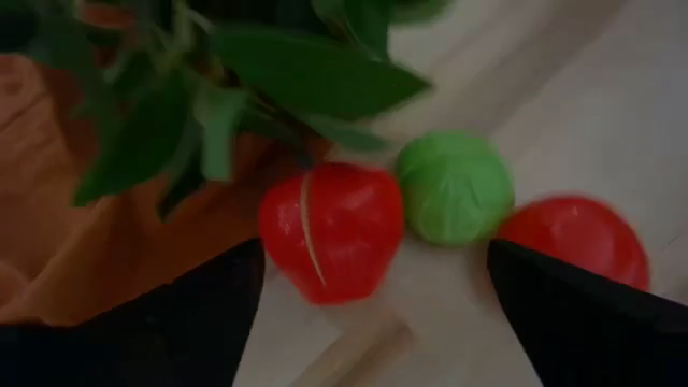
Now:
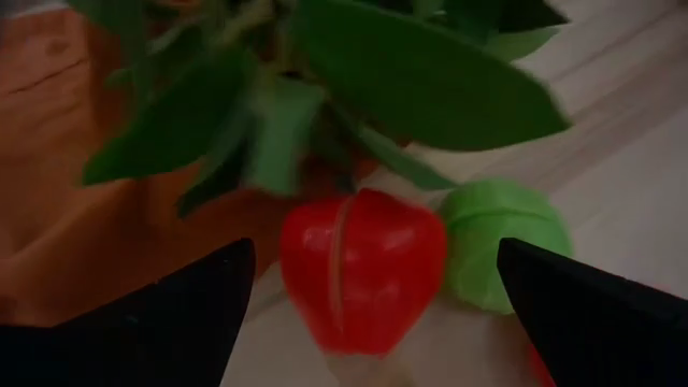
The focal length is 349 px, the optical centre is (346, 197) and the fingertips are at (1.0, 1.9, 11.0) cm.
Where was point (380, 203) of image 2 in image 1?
[335, 173]
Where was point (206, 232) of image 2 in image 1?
[195, 228]
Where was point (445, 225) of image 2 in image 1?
[398, 180]
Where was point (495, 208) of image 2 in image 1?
[437, 158]
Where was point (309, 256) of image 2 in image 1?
[285, 229]
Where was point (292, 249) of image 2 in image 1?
[271, 226]
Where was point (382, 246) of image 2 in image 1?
[346, 208]
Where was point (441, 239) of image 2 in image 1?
[396, 193]
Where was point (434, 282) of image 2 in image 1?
[397, 230]
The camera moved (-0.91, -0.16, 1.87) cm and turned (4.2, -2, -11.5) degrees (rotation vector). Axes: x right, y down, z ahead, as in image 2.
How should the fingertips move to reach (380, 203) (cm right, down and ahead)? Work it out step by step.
Match in image 1: (335, 173)
Lens distortion: small
With the camera's turn undone = (335, 173) rotated by (-4.2, 2, 11.5) degrees = (350, 198)
Shift in x = 350 − 380 = -30 px
Pixels from centre = 350 − 346 = 4 px
Depth = (focal length × move right − pixels from centre × move ahead) ÷ shift = (349 × (-0.91) − 4 × 1.87) ÷ (-30) = (-317.59 − 7.48) ÷ (-30) = -325.07 ÷ (-30) = 10.8 cm
Right of the camera = (x − centre x) × depth ÷ focal length = (380 − 346) × 10.8 ÷ 349 = 1.1 cm
Down from the camera = (y − centre y) × depth ÷ focal length = (203 − 197) × 10.8 ÷ 349 = 0.2 cm
From the fingertips = (right, down, depth) − fingertips = (1.1, 0.2, 10.8) − (1.0, 1.9, 11.0) = (0.1, -1.7, -0.2) cm
Between the fingers? maybe
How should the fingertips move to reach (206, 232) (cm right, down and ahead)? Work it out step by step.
Match in image 1: (195, 228)
Lens distortion: small
With the camera's turn undone = (195, 228) rotated by (-4.2, 2, 11.5) degrees = (203, 224)
Shift in y = 224 − 232 = -8 px, too small to triangulate
Depth ≈ 14.6 cm
Right of the camera = (x − centre x) × depth ÷ focal length = (206 − 346) × 14.6 ÷ 349 = -5.9 cm
Down from the camera = (y − centre y) × depth ÷ focal length = (232 − 197) × 14.6 ÷ 349 = 1.5 cm
From the fingertips = (right, down, depth) − fingertips = (-5.9, 1.5, 14.6) − (1.0, 1.9, 11.0) = (-6.9, -0.4, 3.6) cm
Between the fingers? no
